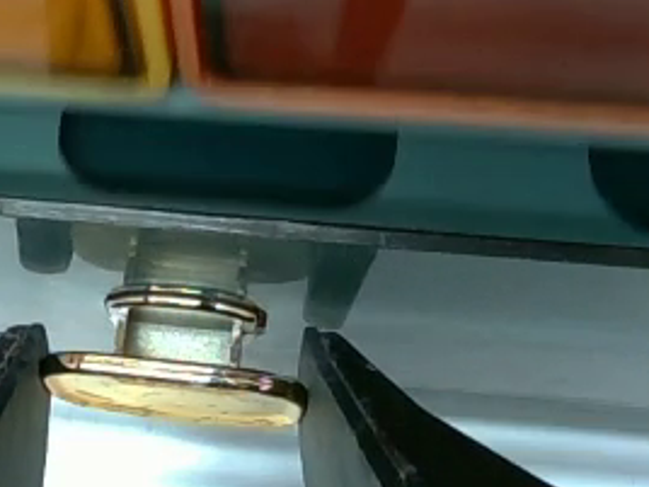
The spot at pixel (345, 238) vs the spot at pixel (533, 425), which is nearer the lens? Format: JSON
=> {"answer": "spot at pixel (345, 238)"}
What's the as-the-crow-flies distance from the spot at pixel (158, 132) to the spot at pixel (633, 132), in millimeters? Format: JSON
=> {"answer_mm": 108}
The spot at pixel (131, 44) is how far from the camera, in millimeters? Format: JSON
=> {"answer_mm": 100}
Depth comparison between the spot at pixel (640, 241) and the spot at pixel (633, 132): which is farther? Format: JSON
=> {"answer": "spot at pixel (640, 241)"}
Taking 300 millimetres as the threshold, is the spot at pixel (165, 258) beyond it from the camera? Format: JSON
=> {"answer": false}
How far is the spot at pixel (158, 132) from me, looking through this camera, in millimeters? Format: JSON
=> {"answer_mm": 197}
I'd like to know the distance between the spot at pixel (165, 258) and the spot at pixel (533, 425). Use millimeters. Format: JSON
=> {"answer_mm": 156}
